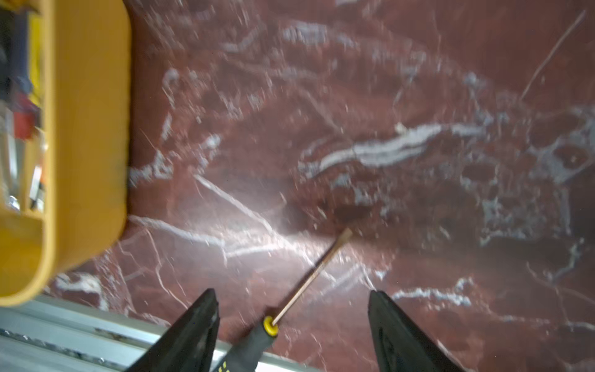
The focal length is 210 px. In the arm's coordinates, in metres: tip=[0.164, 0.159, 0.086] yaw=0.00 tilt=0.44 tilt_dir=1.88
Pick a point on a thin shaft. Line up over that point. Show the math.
Thin shaft: at (309, 277)
Spot straight below the gripper: (307, 244)
Gap right in the picture ≈ 0.002 m
Gap up in the picture ≈ -0.028 m
Picture right, in the arm's axes = (cos(yaw), sin(yaw)) = (cos(0.00), sin(0.00)) = (1.000, 0.000)
Picture up, in the arm's axes = (-sin(yaw), cos(yaw)) = (0.000, 1.000)
Move = gap right * picture right + gap up * picture up = 0.002 * (1.000, 0.000) + (-0.028) * (0.000, 1.000) = (0.002, -0.028) m
Target = tip + move = (0.164, 0.159) + (0.002, -0.028) = (0.166, 0.131) m
Length of the move = sqrt(0.002^2 + (-0.028)^2) = 0.028 m
Lined up already (within 0.02 m)? 0.028 >= 0.02, so no
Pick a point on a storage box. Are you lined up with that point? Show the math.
Storage box: at (87, 129)
Spot straight below the gripper: (307, 244)
Gap right in the picture ≈ -0.149 m
Gap up in the picture ≈ 0.081 m
Picture right, in the arm's axes = (cos(yaw), sin(yaw)) = (cos(0.00), sin(0.00)) = (1.000, 0.000)
Picture up, in the arm's axes = (-sin(yaw), cos(yaw)) = (0.000, 1.000)
Move = gap right * picture right + gap up * picture up = -0.149 * (1.000, 0.000) + 0.081 * (0.000, 1.000) = (-0.149, 0.081) m
Target = tip + move = (0.164, 0.159) + (-0.149, 0.081) = (0.015, 0.240) m
Length of the move = sqrt((-0.149)^2 + 0.081^2) = 0.170 m
Lined up (within 0.02 m)? 0.170 >= 0.02, so no
